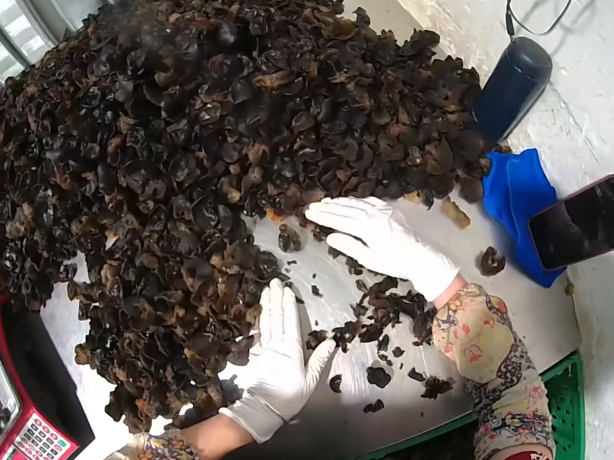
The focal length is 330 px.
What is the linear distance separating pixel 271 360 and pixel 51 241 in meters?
0.418

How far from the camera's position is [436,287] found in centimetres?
33.9

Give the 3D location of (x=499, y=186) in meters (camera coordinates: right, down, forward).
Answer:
(0.257, -0.064, 0.377)

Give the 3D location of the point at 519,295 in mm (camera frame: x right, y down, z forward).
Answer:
(287, 78, 363)

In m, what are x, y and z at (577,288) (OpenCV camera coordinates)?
(0.399, 0.070, 0.348)

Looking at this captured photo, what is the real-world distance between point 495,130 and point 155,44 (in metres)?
0.478

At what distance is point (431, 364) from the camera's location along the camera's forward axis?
36.1 centimetres

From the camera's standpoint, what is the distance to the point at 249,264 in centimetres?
40.2

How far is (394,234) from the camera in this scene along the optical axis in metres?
0.357

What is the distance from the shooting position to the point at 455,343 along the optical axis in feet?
1.053

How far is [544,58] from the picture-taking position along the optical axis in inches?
10.49

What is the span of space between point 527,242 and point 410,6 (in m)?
0.481

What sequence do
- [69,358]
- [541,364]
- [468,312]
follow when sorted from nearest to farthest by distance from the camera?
[468,312] < [541,364] < [69,358]

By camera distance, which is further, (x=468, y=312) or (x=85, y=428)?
(x=85, y=428)

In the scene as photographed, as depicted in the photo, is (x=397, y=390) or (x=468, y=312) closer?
(x=468, y=312)

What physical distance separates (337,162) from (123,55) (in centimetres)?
31.1

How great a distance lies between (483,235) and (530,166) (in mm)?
124

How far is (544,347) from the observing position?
13.64 inches

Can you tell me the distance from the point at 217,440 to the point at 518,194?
0.465 m

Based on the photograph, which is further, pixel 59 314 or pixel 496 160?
pixel 59 314

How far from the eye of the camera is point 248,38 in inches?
15.19

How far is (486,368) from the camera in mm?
281

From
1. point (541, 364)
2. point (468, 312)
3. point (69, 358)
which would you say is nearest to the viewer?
point (468, 312)
